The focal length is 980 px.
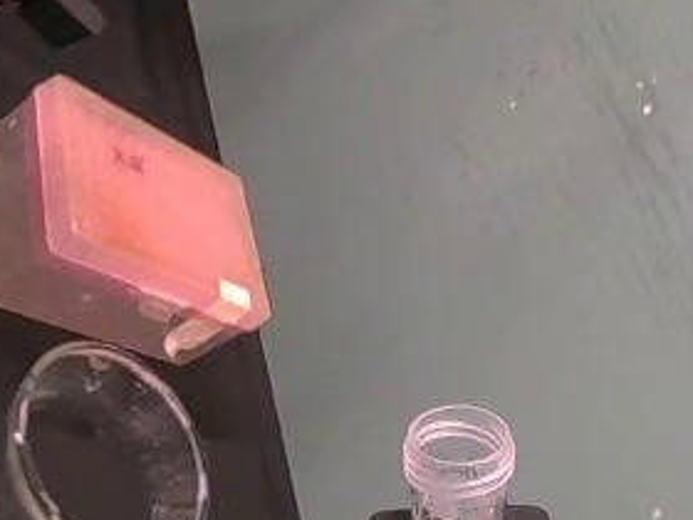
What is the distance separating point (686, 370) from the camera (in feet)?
2.438

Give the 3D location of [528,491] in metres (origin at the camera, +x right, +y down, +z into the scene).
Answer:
(0.148, 0.187, 0.794)

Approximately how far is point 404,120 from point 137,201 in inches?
23.55

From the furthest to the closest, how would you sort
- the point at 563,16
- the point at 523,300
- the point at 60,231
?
the point at 563,16, the point at 523,300, the point at 60,231

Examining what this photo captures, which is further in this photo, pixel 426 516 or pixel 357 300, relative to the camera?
pixel 357 300

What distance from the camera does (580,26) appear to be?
884 mm

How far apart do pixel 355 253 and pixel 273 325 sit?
0.116 m

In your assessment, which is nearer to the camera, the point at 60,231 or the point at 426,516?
the point at 426,516

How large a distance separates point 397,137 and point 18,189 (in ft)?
2.032

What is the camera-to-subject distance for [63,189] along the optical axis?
1.236ft

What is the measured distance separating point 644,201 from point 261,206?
0.427 metres

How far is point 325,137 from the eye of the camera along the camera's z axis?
3.390ft

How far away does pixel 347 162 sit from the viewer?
1.004m

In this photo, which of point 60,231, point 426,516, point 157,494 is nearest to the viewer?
point 426,516

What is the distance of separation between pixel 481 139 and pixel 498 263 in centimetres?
12.6

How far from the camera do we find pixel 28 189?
383mm

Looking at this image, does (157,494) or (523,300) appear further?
(523,300)

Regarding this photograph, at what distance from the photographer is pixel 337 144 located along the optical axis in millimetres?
1018

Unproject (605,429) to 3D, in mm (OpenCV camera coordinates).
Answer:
(205, 134, 769)

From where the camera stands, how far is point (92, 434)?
0.656ft

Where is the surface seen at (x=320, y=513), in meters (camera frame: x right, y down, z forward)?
(-0.022, 0.230, 0.908)

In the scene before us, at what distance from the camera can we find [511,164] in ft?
2.909

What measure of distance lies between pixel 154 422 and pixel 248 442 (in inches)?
11.20
